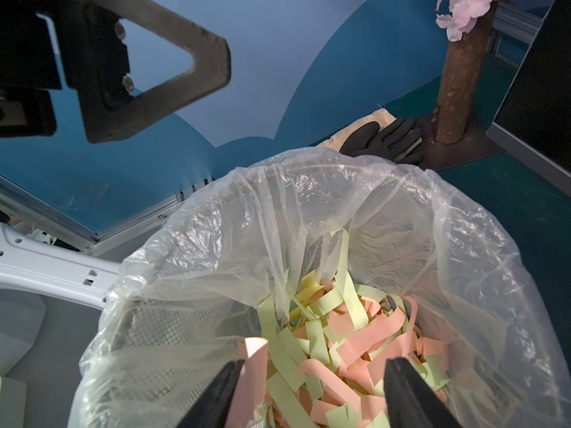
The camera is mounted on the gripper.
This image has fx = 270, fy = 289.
**As viewed from the wrist camera, by how much is the pink sticky note seen at [255, 369] above or below the gripper's line? Answer in cm. Count up as positive.**
0.2

**How much left-right adjustment before the fingers are lined up with the pink sticky note seen at [255, 369]? Answer in cm. Count left as positive.**
2.1

